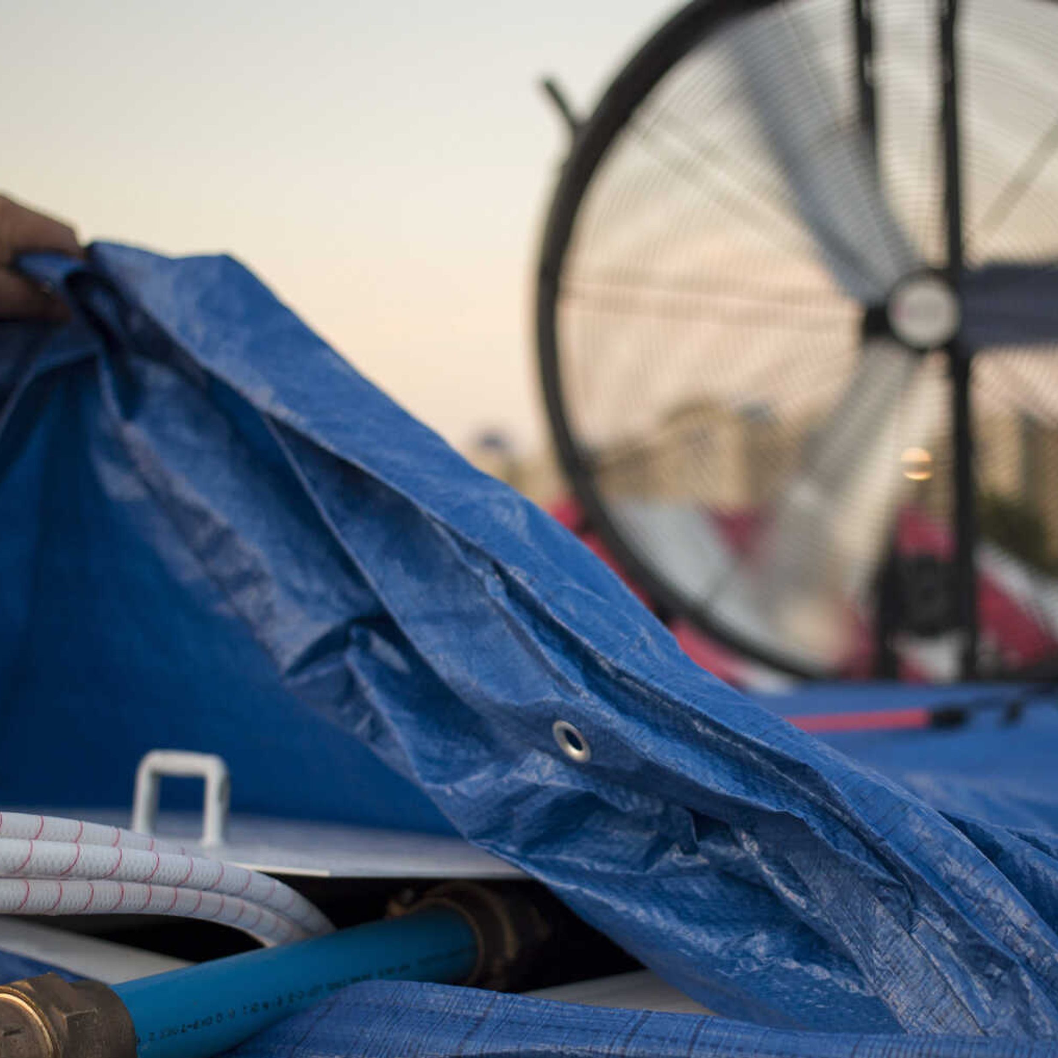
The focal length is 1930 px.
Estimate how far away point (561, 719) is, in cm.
109.0
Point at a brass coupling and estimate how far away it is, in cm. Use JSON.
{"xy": [30, 1052], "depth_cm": 95.5}
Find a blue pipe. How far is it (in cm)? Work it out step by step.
Position in the image: (285, 982)
Edge pixels: (133, 1029), (471, 929)
Size in the image = √((471 - 133)² + (1029 - 929)²) = 352 px
Physical size ≈ 20.0 cm
Distance from the camera = focal length × physical size / size in the image = 1930 × 20.0 / 352 = 109.7 cm
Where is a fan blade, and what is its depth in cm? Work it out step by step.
Position in the image: (840, 507)
Edge pixels: (790, 643), (903, 348)
Size in the image = √((903 - 790)² + (643 - 348)²) = 316 px
Physical size ≈ 40.8 cm
Distance from the camera = focal length × physical size / size in the image = 1930 × 40.8 / 316 = 249.2 cm
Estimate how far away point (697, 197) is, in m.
2.379
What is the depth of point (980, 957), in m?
1.008
